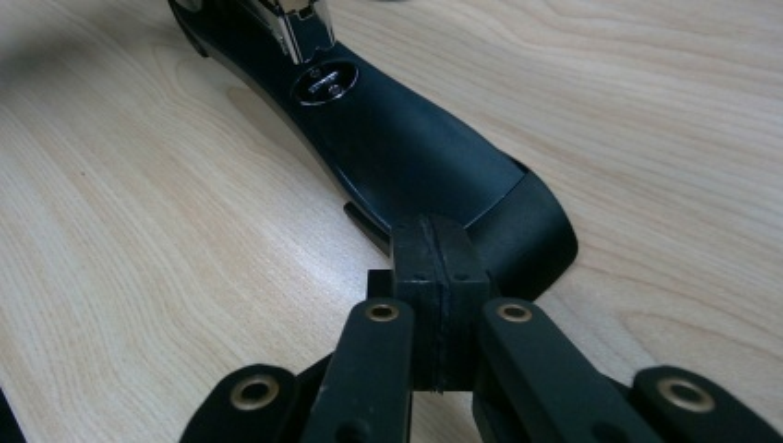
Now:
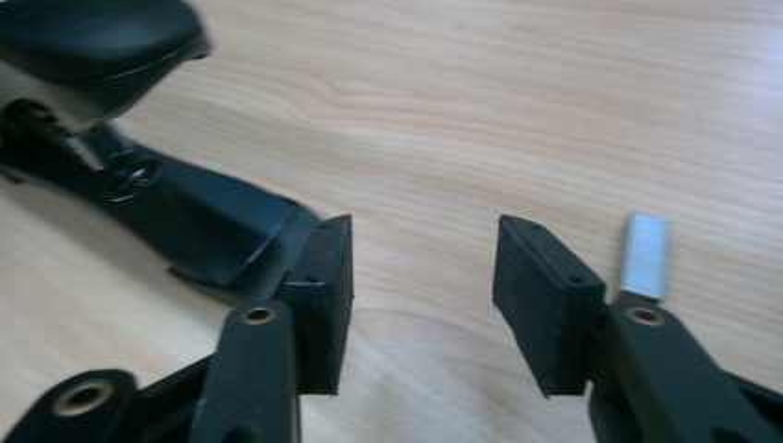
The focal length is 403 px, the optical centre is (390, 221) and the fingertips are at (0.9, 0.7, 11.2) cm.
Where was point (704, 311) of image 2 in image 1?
out of view
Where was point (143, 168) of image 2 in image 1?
[336, 72]
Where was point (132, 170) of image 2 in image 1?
[326, 71]
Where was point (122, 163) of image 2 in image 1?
[320, 60]
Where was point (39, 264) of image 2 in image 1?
[212, 176]
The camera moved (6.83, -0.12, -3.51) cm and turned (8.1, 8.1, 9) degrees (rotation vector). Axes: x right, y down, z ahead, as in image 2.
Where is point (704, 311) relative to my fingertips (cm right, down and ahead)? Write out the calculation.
In image 1: out of view, so can't triangulate
Depth by eye ≈ 13.6 cm
Right of the camera = (x - centre x) * depth / focal length = (704 - 390) * 13.6 / 403 = 10.6 cm
Down from the camera = (y - centre y) * depth / focal length = (311 - 221) * 13.6 / 403 = 3.0 cm
From the fingertips = (right, down, depth) - fingertips = (10.6, 3.0, 13.6) - (0.9, 0.7, 11.2) = (9.7, 2.3, 2.4) cm
Would closing now pinch that exact spot? no
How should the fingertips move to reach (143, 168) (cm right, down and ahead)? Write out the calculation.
In image 1: (336, 72)
Lens distortion: small
With the camera's turn undone = (336, 72) rotated by (-8.1, -8.1, -9) degrees = (262, 145)
Shift in x = 262 - 143 = 119 px
Pixels from centre = 262 - 390 = -128 px
Depth = (focal length * move right - pixels from centre * move ahead) / shift = (403 * 6.83 - (-128) * (-3.51)) / 119 = (2752.49 - 449.28) / 119 = 2303.21 / 119 = 19.4 cm
Right of the camera ≈ -12.1 cm
Down from the camera ≈ -2.5 cm
From the fingertips = (right, down, depth) - fingertips = (-12.1, -2.5, 19.4) - (0.9, 0.7, 11.2) = (-13.0, -3.2, 8.2) cm
Would closing now pinch that exact spot? no
